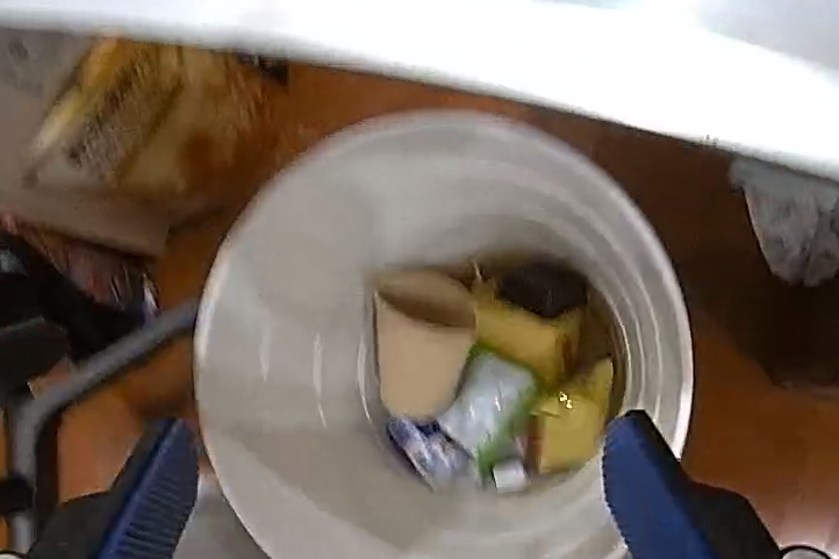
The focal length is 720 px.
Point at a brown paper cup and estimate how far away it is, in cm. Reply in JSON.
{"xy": [423, 312], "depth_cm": 52.3}
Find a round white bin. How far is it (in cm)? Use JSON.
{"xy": [436, 186], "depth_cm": 44.5}
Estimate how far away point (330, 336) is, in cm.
51.0
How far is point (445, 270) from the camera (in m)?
0.55
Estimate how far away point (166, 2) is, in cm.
17.2
